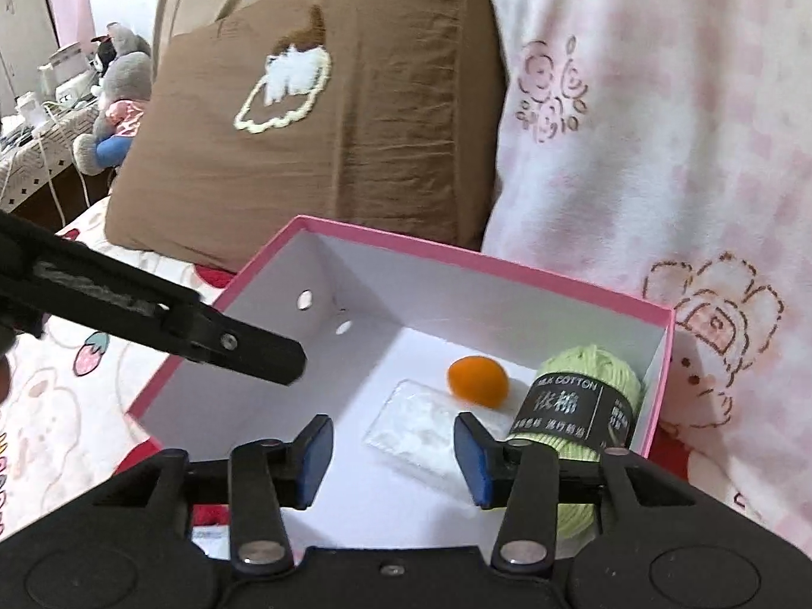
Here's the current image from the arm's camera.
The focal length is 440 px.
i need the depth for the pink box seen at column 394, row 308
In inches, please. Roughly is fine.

15 inches

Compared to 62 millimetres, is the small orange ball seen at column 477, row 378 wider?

no

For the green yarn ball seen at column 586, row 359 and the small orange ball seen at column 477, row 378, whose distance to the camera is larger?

the small orange ball

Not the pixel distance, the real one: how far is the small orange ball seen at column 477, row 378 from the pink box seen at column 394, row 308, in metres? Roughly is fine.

0.11 metres

